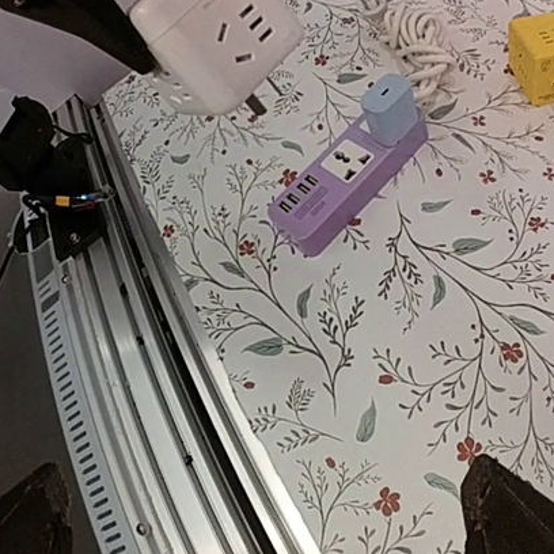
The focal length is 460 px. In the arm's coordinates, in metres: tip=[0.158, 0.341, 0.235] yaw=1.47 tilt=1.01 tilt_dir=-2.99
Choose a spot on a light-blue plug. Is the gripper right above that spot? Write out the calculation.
Light-blue plug: at (389, 101)
Where the gripper would land: (392, 489)
Error right in the image: about 0.049 m
Error up in the image: about 0.262 m
Image right, in the arm's axes = (cos(yaw), sin(yaw)) = (cos(1.47), sin(1.47)) = (0.101, 0.995)
Image up, in the arm's axes = (-sin(yaw), cos(yaw)) = (-0.995, 0.101)
Move = error right * image right + error up * image up = 0.049 * (0.101, 0.995) + 0.262 * (-0.995, 0.101) = (-0.256, 0.075) m
Target = tip + move = (0.158, 0.341) + (-0.256, 0.075) = (-0.098, 0.416) m
Length of the move = sqrt((-0.256)^2 + 0.075^2) = 0.267 m
Lined up (within 0.02 m)? 0.267 >= 0.02, so no
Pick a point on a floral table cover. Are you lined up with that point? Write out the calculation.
Floral table cover: at (500, 307)
Where the gripper would land: (392, 489)
Error right in the image: about 0.094 m
Error up in the image: about 0.114 m
Image right, in the arm's axes = (cos(yaw), sin(yaw)) = (cos(1.47), sin(1.47)) = (0.101, 0.995)
Image up, in the arm's axes = (-sin(yaw), cos(yaw)) = (-0.995, 0.101)
Move = error right * image right + error up * image up = 0.094 * (0.101, 0.995) + 0.114 * (-0.995, 0.101) = (-0.104, 0.105) m
Target = tip + move = (0.158, 0.341) + (-0.104, 0.105) = (0.054, 0.446) m
Length of the move = sqrt((-0.104)^2 + 0.105^2) = 0.148 m
Lined up (within 0.02 m)? 0.148 >= 0.02, so no
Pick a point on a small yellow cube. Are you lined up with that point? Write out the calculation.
Small yellow cube: at (549, 56)
Where the gripper would land: (392, 489)
Error right in the image: about 0.196 m
Error up in the image: about 0.290 m
Image right, in the arm's axes = (cos(yaw), sin(yaw)) = (cos(1.47), sin(1.47)) = (0.101, 0.995)
Image up, in the arm's axes = (-sin(yaw), cos(yaw)) = (-0.995, 0.101)
Move = error right * image right + error up * image up = 0.196 * (0.101, 0.995) + 0.290 * (-0.995, 0.101) = (-0.269, 0.224) m
Target = tip + move = (0.158, 0.341) + (-0.269, 0.224) = (-0.111, 0.565) m
Length of the move = sqrt((-0.269)^2 + 0.224^2) = 0.350 m
Lined up (within 0.02 m)? 0.350 >= 0.02, so no
